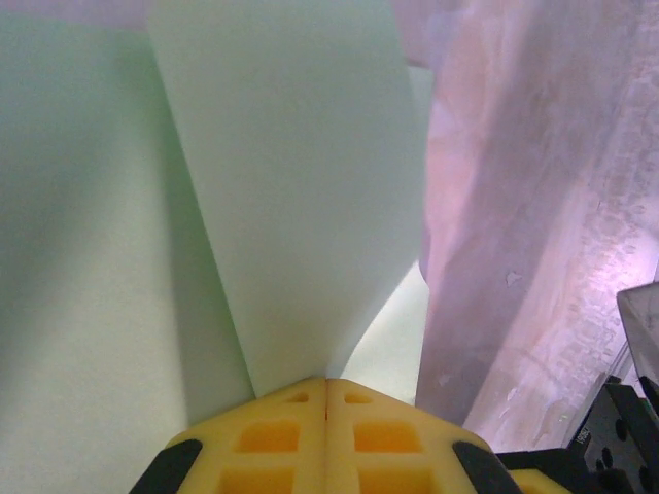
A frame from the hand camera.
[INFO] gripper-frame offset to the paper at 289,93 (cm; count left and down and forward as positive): (0.7, -6.6, 0.6)
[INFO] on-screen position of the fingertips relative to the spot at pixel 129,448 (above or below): above
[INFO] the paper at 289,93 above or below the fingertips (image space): above
